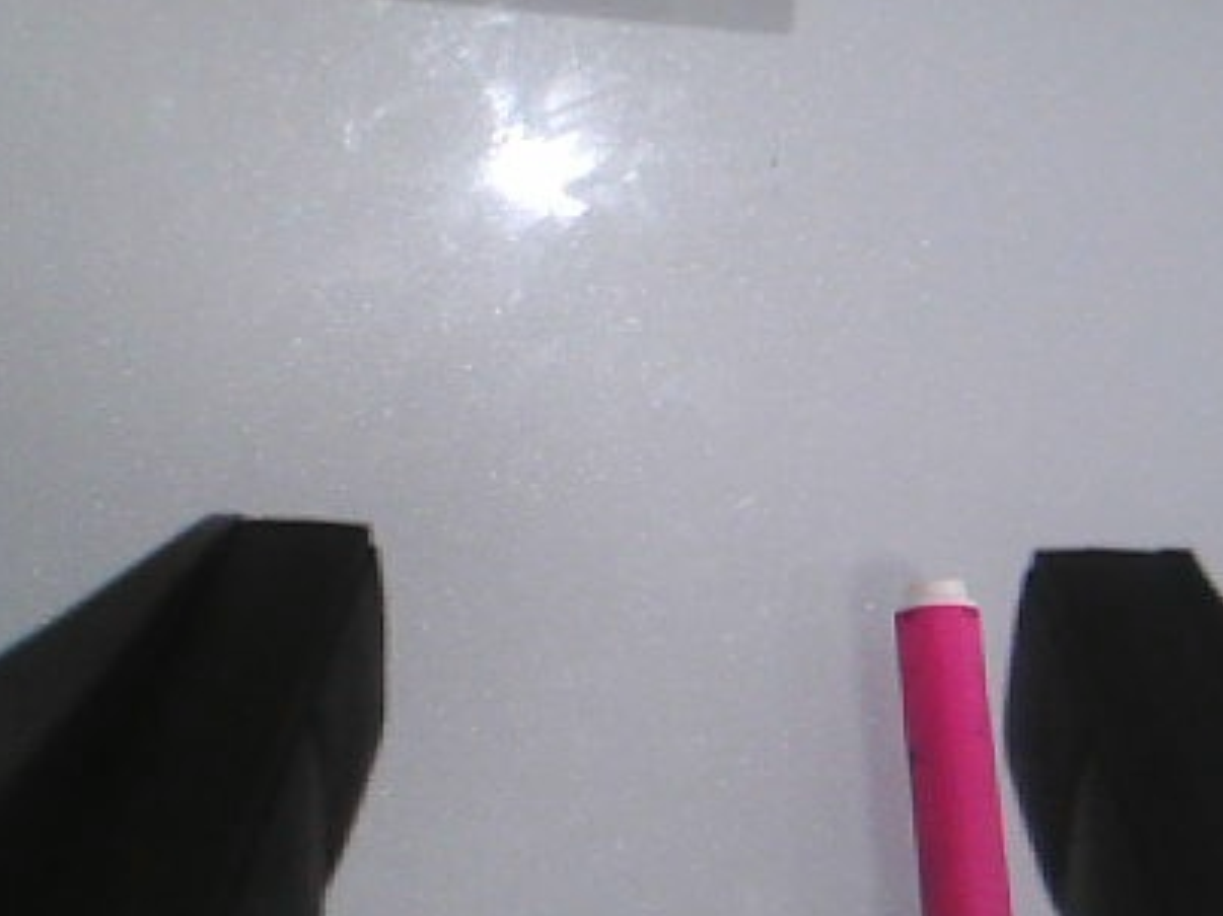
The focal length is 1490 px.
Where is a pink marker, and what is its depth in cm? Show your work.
Pixel: (941, 652)
Endpoints: (918, 843), (1002, 834)
Apparent span = sqrt((1002 - 918)^2 + (843 - 834)^2) = 84 px
Physical span: about 1.5 cm
Depth = focal length * physical span / apparent span = 1490 * 1.5 / 84 = 26.6 cm
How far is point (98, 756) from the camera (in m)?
0.08
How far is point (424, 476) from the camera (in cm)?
29.7
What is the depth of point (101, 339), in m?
0.31
